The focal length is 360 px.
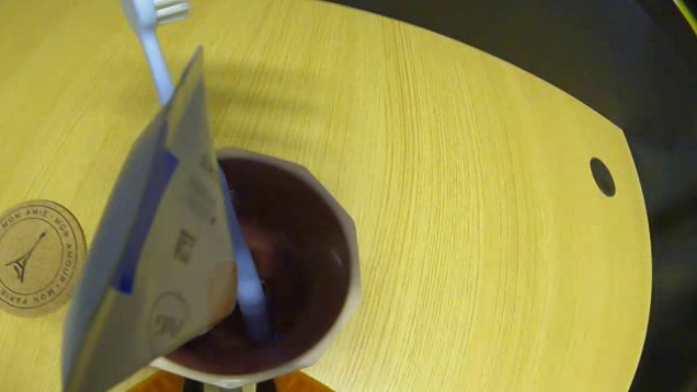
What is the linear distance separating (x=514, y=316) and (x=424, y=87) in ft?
0.788

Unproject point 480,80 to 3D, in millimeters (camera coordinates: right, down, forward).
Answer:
(159, -142, 361)

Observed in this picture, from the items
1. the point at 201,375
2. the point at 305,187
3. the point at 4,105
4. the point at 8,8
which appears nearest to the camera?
the point at 201,375

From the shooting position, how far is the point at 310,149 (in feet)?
0.845

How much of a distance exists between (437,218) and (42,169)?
0.997 feet

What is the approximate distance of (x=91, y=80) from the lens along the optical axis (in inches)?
9.13

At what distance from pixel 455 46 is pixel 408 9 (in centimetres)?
7.7

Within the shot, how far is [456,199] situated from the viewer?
0.274 meters

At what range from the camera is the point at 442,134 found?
0.302m

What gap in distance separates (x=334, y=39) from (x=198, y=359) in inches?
13.18

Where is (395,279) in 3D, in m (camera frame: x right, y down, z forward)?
(0.034, 0.062, 0.230)

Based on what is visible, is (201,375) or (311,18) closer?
(201,375)

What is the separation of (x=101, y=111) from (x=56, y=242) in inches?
5.05

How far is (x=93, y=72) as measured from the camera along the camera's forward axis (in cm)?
23.6

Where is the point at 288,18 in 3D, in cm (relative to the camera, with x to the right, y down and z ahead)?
(-4.7, -21.2, 32.5)

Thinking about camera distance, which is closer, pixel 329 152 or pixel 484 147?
pixel 329 152

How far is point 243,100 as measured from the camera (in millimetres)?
262

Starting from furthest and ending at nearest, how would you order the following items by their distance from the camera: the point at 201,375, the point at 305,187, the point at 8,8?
the point at 8,8 → the point at 305,187 → the point at 201,375

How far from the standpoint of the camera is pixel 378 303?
0.220 m

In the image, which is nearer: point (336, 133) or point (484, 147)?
point (336, 133)

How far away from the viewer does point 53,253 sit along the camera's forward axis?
0.167 m

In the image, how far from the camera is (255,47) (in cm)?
29.2

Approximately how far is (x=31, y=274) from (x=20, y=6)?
1.448 ft
